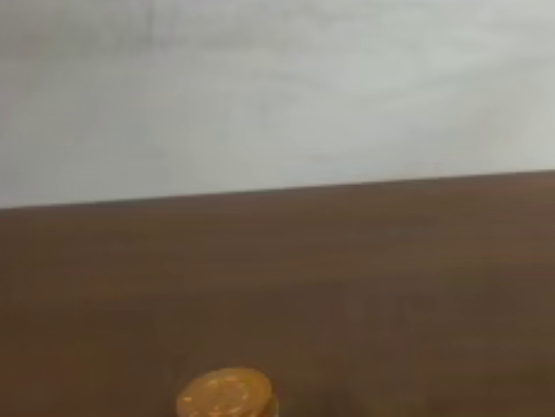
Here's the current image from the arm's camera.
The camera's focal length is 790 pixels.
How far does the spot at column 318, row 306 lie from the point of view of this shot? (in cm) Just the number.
47.0
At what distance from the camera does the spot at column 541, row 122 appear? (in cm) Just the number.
59.5
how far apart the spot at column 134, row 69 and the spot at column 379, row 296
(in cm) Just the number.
26.5
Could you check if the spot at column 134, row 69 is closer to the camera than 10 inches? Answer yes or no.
No.
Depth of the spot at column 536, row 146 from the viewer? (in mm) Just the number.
604
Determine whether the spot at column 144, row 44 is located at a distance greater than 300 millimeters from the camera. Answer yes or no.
Yes.
